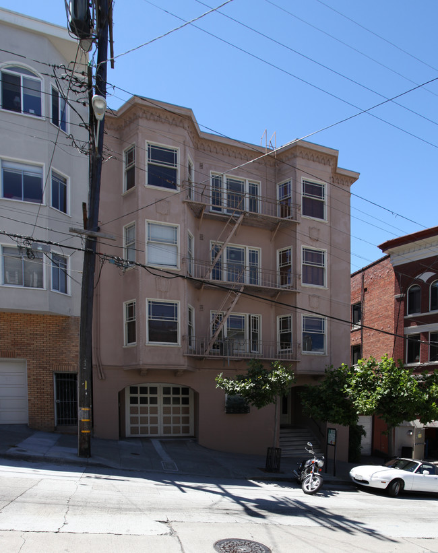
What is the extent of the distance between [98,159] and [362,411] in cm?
1139

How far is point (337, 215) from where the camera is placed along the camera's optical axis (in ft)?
76.3

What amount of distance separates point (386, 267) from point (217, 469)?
16.9 metres

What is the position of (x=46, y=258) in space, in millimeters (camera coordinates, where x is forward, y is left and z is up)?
(17062, 6114, 646)

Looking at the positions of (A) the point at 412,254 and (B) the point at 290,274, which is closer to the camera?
(B) the point at 290,274

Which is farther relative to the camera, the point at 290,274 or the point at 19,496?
the point at 290,274

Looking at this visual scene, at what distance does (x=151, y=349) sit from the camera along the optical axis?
1764 centimetres

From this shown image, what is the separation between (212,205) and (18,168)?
7.24m

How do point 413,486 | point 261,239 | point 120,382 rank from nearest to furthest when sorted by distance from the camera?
point 413,486 → point 120,382 → point 261,239

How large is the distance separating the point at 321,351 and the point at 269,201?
23.5 ft

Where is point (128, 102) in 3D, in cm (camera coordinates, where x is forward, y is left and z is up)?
(1861, 351, 676)

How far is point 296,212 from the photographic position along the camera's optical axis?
21.5 m

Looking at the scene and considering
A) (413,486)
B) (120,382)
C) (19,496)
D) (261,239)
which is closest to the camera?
(19,496)

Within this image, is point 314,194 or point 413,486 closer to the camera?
point 413,486

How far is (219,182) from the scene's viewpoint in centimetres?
2147

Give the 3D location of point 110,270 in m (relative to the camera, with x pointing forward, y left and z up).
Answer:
(18.95, 4.27, 0.24)

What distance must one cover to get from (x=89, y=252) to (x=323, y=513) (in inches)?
349

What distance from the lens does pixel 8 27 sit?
662 inches

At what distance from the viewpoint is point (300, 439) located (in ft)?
69.7

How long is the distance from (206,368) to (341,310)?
7.38 meters

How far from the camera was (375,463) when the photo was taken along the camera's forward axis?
2281cm

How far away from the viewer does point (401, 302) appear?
25891 millimetres

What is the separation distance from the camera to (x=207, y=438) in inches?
744
